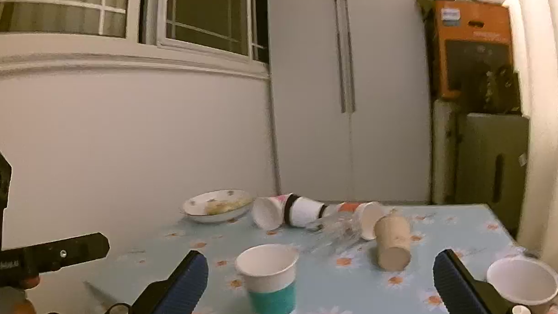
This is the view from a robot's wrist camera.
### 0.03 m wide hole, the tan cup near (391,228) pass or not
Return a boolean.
false

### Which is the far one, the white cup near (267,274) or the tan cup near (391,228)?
tan cup

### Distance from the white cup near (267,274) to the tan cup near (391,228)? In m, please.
0.226

